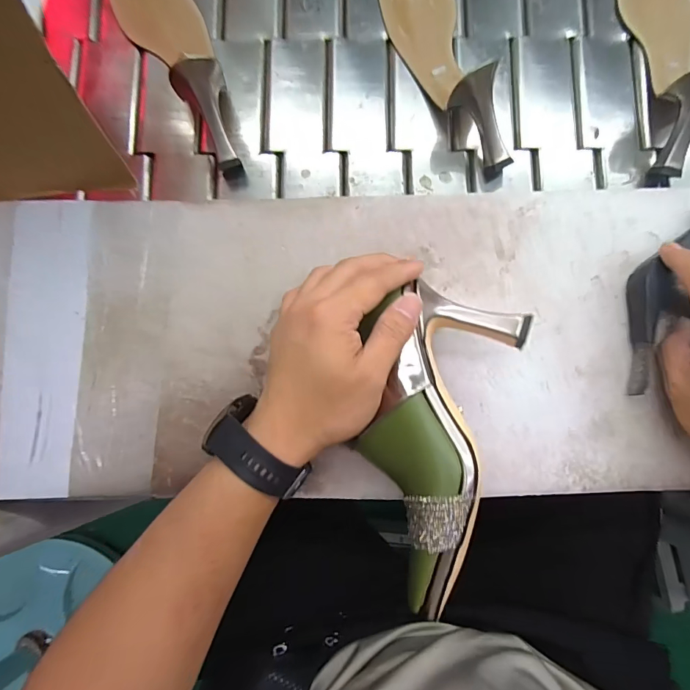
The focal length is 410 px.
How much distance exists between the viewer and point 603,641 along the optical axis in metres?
0.37

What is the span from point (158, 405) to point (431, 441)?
0.715 ft

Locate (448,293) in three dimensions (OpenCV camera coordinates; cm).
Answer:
(8.7, -4.2, 34.0)

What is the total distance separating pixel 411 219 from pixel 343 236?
60 millimetres

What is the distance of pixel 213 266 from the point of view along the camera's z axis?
1.153 feet

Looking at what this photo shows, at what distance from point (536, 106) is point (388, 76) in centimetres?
15.5

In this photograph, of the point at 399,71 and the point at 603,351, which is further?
the point at 399,71

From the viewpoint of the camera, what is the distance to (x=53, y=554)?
101.4cm

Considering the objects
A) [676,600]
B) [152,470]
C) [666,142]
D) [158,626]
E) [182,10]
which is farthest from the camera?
[676,600]

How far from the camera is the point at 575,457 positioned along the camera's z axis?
1.043 feet

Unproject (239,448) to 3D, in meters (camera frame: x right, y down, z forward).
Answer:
(-0.063, 0.062, 0.248)

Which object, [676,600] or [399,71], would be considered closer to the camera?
[399,71]

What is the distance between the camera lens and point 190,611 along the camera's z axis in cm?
24.3

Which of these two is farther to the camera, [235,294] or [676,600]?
[676,600]

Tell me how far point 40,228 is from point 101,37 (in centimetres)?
24.1

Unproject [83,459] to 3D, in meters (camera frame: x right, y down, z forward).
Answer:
(-0.205, 0.090, 0.328)

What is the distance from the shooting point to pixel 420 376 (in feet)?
0.89

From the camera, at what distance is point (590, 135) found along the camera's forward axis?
41.7 cm

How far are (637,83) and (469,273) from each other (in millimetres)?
302

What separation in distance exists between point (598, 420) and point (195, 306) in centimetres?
33.9

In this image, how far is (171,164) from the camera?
1.411 ft

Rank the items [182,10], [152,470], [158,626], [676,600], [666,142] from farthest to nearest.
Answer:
[676,600]
[182,10]
[666,142]
[152,470]
[158,626]

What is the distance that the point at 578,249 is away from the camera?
1.128ft
